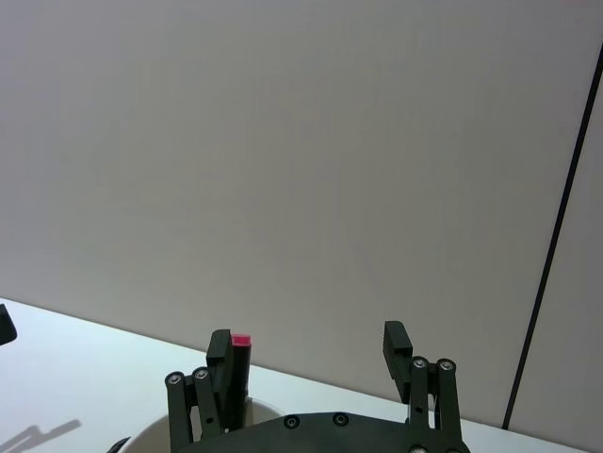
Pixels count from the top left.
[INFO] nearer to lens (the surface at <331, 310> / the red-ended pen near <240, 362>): The red-ended pen near <240, 362>
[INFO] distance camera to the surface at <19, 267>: 0.496 m
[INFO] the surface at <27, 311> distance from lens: 0.474 m
